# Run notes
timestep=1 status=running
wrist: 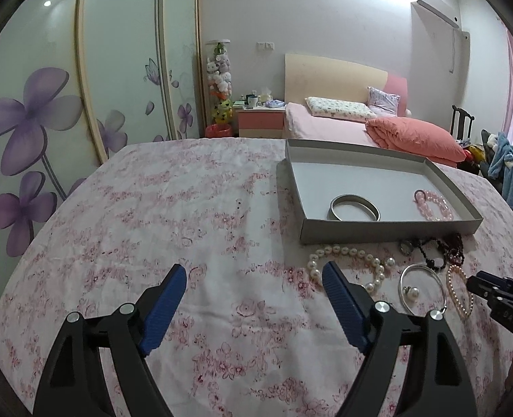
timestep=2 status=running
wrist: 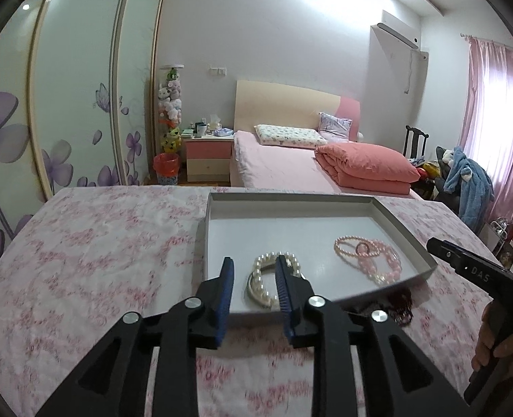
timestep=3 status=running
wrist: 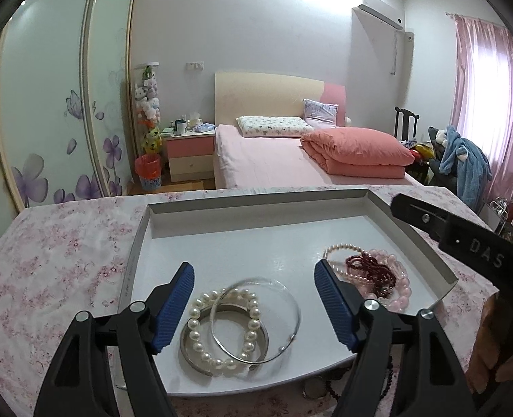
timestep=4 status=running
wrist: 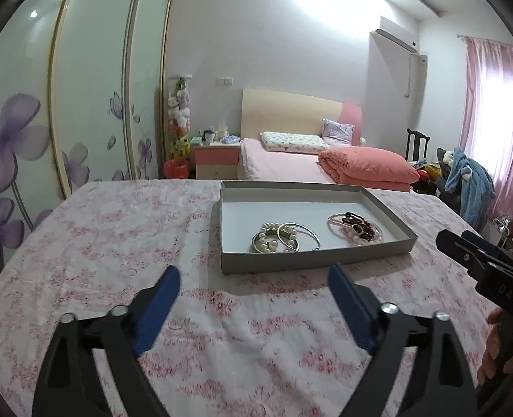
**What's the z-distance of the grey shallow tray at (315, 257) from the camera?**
25.1 centimeters

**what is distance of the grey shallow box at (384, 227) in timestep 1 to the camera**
19.0 centimeters

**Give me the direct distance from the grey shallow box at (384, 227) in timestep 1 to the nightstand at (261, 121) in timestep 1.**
190.7 centimeters

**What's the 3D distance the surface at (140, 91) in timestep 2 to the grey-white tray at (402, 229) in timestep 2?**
207.4 centimeters

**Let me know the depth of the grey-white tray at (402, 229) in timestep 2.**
30.8 centimeters

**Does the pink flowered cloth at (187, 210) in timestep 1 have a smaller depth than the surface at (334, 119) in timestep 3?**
yes

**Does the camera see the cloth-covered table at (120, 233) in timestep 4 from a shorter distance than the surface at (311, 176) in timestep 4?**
yes

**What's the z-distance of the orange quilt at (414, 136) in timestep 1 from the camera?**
97.5 centimeters

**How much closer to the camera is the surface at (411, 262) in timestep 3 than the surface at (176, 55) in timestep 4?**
148.0 centimeters

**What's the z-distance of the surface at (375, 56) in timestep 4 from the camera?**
188.1 centimeters

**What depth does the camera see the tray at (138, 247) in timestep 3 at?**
18.7 centimeters

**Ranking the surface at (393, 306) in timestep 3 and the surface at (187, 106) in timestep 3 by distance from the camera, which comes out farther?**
the surface at (187, 106) in timestep 3

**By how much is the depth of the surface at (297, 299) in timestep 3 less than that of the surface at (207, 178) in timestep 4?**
193.0 centimeters

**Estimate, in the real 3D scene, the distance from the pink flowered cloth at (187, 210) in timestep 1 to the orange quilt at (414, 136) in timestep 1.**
137.7 centimeters

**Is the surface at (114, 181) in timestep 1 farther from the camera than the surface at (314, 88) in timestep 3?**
no

